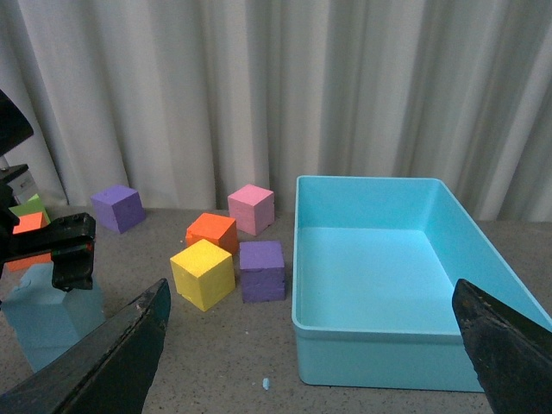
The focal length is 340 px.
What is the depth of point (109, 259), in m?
0.561
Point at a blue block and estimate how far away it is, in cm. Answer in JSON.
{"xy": [48, 318], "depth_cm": 32.9}
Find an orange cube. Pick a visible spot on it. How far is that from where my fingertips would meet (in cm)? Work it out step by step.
Where the fingertips would meet: at (303, 288), depth: about 10.0 cm
Orange cube: at (217, 228), depth: about 52.3 cm
Ahead = object depth - fingertip depth = 52.3 - 10.0 = 42.3 cm
Right of the fingertips: about -9.7 cm
Down from the fingertips: about 0.4 cm
Total distance = sqrt(ahead^2 + right^2 + down^2) = sqrt(42.3^2 + (-9.7)^2 + 0.4^2) = 43.4 cm
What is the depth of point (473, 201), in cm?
69.4
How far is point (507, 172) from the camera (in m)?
0.624
